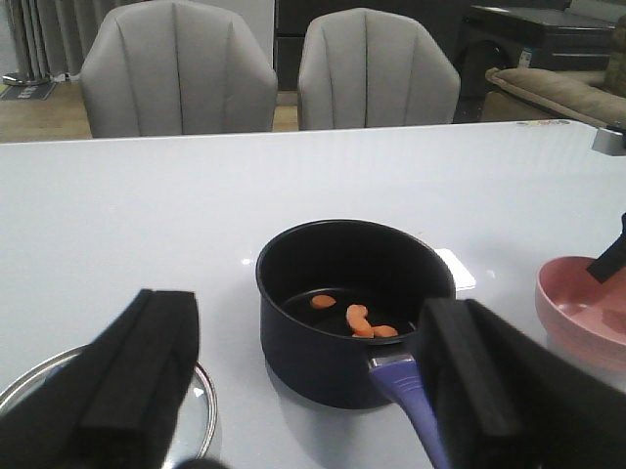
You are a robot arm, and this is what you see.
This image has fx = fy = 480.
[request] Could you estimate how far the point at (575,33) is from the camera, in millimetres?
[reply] 1840 millimeters
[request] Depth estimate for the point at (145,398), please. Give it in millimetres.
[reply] 76 millimeters
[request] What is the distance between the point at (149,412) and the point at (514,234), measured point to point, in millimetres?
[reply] 645 millimeters
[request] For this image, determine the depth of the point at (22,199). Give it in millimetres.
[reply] 654 millimeters
